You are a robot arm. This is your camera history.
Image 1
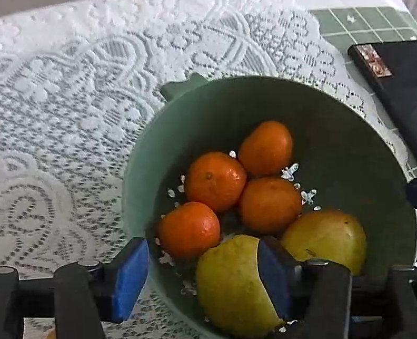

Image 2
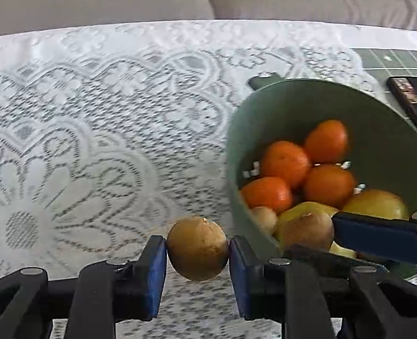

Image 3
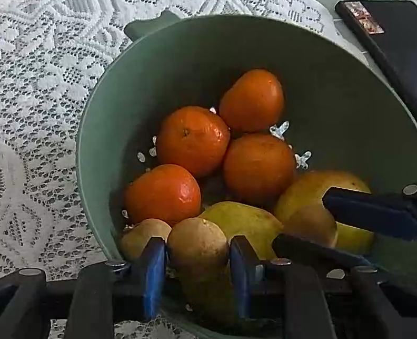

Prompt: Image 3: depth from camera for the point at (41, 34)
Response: approximately 0.30m

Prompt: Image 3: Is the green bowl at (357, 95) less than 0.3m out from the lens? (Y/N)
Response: Y

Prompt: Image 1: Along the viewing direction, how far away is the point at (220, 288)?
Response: approximately 0.23m

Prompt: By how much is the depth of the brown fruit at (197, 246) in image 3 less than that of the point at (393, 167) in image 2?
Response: 0.19m

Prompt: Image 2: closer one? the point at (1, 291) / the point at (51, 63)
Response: the point at (1, 291)

